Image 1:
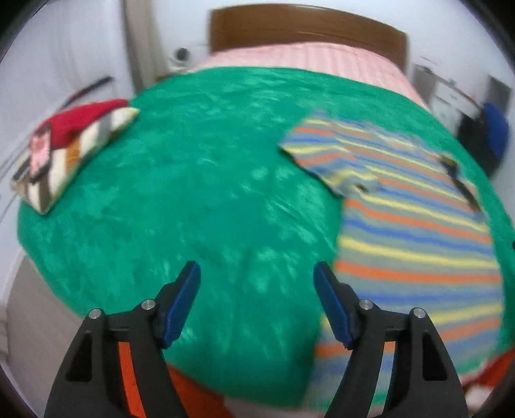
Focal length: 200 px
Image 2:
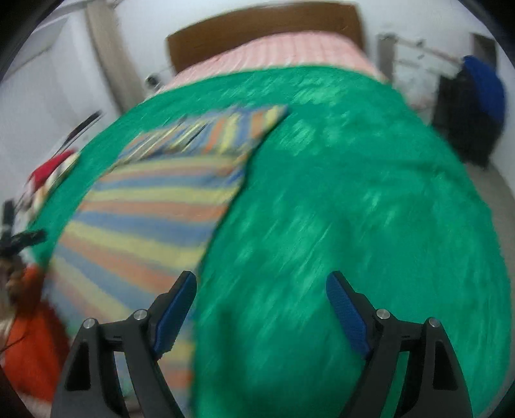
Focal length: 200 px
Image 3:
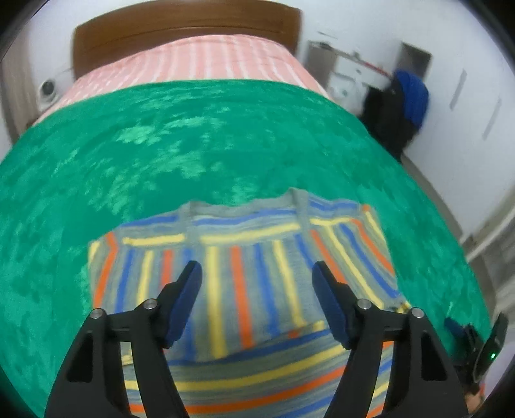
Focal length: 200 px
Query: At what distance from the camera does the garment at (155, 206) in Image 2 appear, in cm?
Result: 23.2
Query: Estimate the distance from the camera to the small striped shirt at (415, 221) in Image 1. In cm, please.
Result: 21.3
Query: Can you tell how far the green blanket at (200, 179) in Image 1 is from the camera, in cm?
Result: 26.8
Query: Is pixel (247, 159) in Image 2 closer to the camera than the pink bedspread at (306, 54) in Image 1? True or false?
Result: true
